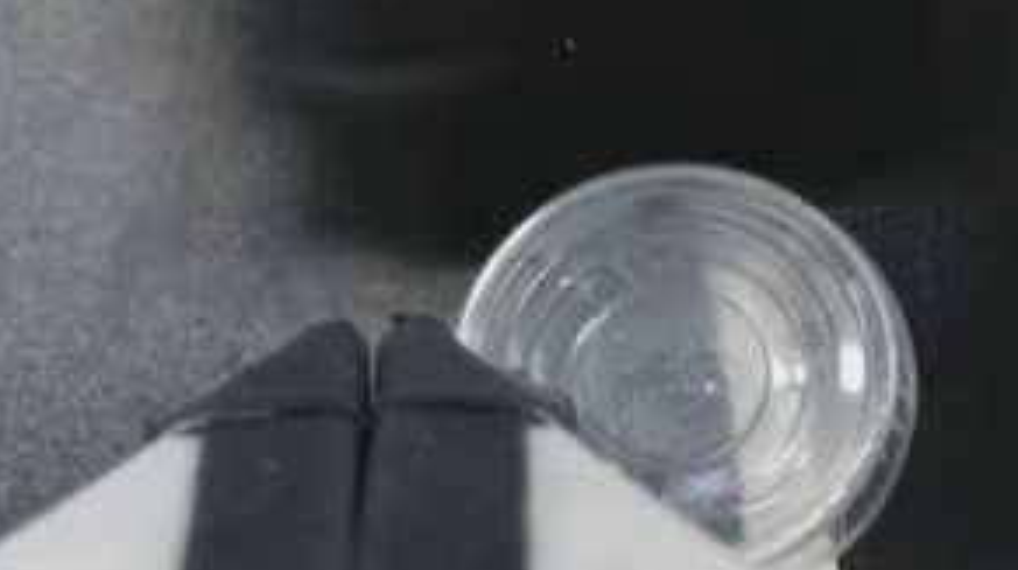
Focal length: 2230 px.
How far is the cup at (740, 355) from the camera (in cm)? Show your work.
True size ≈ 5.0 cm
Opposite edges: (539, 207), (902, 475)
Size in the image = √((902 − 539)² + (475 − 207)²) = 451 px
Depth = focal length × true size / size in the image = 2230 × 5.0 / 451 = 24.7 cm
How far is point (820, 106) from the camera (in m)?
0.265
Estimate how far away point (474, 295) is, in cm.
25.3
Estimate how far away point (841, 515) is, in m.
0.243
